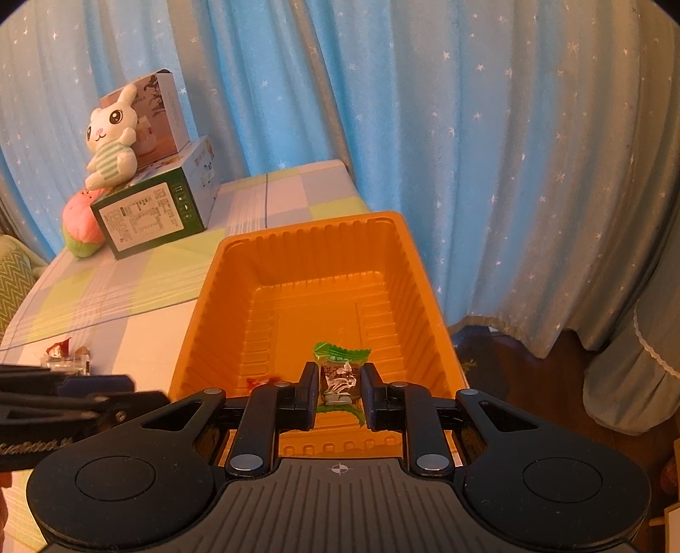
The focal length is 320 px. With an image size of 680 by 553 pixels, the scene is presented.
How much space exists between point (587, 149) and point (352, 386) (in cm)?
88.2

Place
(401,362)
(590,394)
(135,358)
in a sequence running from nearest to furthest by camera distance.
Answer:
(401,362) < (135,358) < (590,394)

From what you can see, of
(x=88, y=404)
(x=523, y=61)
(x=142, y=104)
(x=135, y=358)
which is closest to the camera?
(x=88, y=404)

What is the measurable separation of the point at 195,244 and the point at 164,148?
239mm

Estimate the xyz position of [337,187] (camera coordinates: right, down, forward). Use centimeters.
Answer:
(-0.3, -20.3, 58.3)

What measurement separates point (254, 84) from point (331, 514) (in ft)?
2.782

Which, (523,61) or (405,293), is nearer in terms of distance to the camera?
(405,293)

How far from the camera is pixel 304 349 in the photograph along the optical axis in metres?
0.316

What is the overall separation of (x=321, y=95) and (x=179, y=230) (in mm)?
407

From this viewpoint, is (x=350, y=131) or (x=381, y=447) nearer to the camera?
(x=381, y=447)

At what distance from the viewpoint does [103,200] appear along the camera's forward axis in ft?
1.433

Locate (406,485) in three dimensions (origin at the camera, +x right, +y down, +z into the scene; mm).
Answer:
(12, 35, 51)

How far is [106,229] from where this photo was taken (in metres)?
0.471

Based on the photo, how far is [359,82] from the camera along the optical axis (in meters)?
0.611

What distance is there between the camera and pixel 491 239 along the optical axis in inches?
35.37

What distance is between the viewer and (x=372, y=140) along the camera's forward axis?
72.2 centimetres

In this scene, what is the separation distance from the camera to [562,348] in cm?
107.5

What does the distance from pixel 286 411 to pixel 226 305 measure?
25.8cm

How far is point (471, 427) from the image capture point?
0.237ft

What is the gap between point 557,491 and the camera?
0.041m

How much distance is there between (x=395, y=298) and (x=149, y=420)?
0.283 meters

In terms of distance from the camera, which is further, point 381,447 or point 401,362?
point 401,362

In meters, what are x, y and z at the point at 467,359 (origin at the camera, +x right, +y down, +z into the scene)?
(0.488, 0.246, 1.133)
